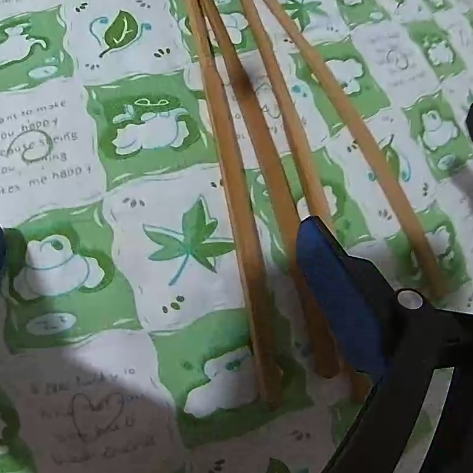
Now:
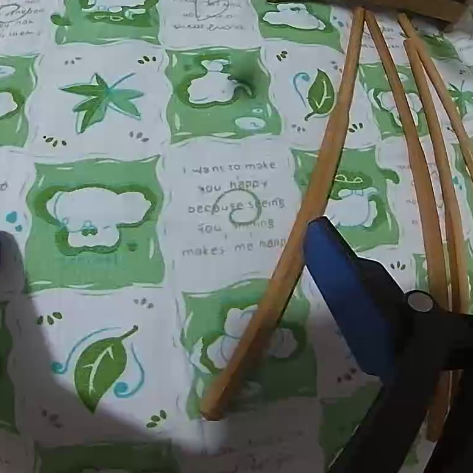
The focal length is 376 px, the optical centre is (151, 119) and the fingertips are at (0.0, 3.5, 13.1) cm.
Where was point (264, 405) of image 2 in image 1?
[82, 339]
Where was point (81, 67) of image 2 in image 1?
out of view
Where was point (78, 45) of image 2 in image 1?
out of view
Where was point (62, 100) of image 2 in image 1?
out of view
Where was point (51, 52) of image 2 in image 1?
out of view
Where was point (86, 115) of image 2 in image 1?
out of view
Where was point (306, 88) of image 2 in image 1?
[103, 29]
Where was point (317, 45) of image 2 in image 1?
out of view
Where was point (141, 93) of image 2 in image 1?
out of view
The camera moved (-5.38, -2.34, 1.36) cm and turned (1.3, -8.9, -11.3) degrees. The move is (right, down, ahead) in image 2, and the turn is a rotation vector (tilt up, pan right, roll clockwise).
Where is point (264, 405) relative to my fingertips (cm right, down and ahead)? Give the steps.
Match in image 1: (82, 339)
Lens distortion: too large to triangulate
Depth by eye ≈ 8.8 cm
Right of the camera ≈ 3.5 cm
Down from the camera ≈ 8.9 cm
Offset = (right, down, depth) − fingertips = (3.5, 8.9, 8.8) − (0.0, 3.5, 13.1) = (3.5, 5.4, -4.3) cm
Is that point where the fingertips would close? no
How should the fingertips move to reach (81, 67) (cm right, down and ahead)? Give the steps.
Match in image 1: out of view, so can't triangulate
Depth by eye ≈ 14.9 cm
Right of the camera = (x − centre x) × depth / focal length = (81 − 151) × 14.9 / 376 = -2.8 cm
Down from the camera = (y − centre y) × depth / focal length = (67 − 119) × 14.9 / 376 = -2.1 cm
Offset = (right, down, depth) − fingertips = (-2.8, -2.1, 14.9) − (0.0, 3.5, 13.1) = (-2.8, -5.6, 1.8) cm
Is that point where the fingertips would close? no
